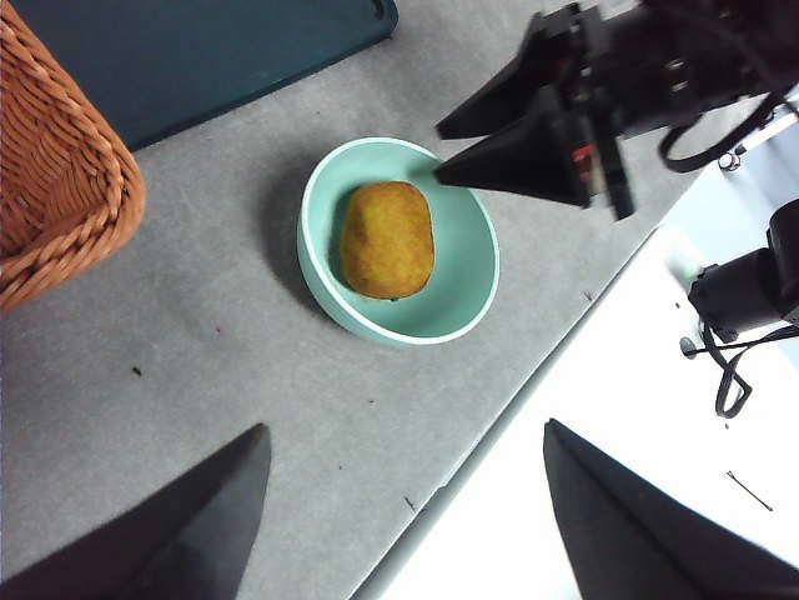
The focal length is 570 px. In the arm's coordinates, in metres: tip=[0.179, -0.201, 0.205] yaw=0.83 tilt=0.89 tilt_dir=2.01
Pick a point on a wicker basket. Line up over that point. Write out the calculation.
Wicker basket: at (50, 164)
Where the gripper would land: (246, 513)
Offset right in the image ≈ -0.111 m
Offset up in the image ≈ 0.136 m
Image right, in the arm's axes = (cos(yaw), sin(yaw)) = (cos(0.83), sin(0.83)) = (0.675, 0.738)
Image up, in the arm's axes = (-sin(yaw), cos(yaw)) = (-0.738, 0.675)
Move = offset right · image right + offset up · image up = -0.111 · (0.675, 0.738) + 0.136 · (-0.738, 0.675) = (-0.175, 0.010) m
Target = tip + move = (0.179, -0.201) + (-0.175, 0.010) = (0.004, -0.191) m
Length of the move = √((-0.175)² + 0.010²) = 0.175 m
Lined up already (within 0.02 m)? 0.175 ≥ 0.02, so no
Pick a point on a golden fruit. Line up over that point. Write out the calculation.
Golden fruit: at (388, 239)
Where the gripper would land: (246, 513)
Offset right in the image ≈ 0.052 m
Offset up in the image ≈ 0.141 m
Image right, in the arm's axes = (cos(yaw), sin(yaw)) = (cos(0.83), sin(0.83)) = (0.675, 0.738)
Image up, in the arm's axes = (-sin(yaw), cos(yaw)) = (-0.738, 0.675)
Move = offset right · image right + offset up · image up = 0.052 · (0.675, 0.738) + 0.141 · (-0.738, 0.675) = (-0.069, 0.134) m
Target = tip + move = (0.179, -0.201) + (-0.069, 0.134) = (0.110, -0.067) m
Length of the move = √((-0.069)² + 0.134²) = 0.151 m
Lined up already (within 0.02 m)? 0.151 ≥ 0.02, so no
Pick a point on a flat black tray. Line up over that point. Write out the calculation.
Flat black tray: at (189, 51)
Where the gripper would land: (246, 513)
Offset right in the image ≈ -0.068 m
Offset up in the image ≈ 0.252 m
Image right, in the arm's axes = (cos(yaw), sin(yaw)) = (cos(0.83), sin(0.83)) = (0.675, 0.738)
Image up, in the arm's axes = (-sin(yaw), cos(yaw)) = (-0.738, 0.675)
Move = offset right · image right + offset up · image up = -0.068 · (0.675, 0.738) + 0.252 · (-0.738, 0.675) = (-0.232, 0.120) m
Target = tip + move = (0.179, -0.201) + (-0.232, 0.120) = (-0.053, -0.081) m
Length of the move = √((-0.232)² + 0.120²) = 0.261 m
Lined up already (within 0.02 m)? 0.261 ≥ 0.02, so no
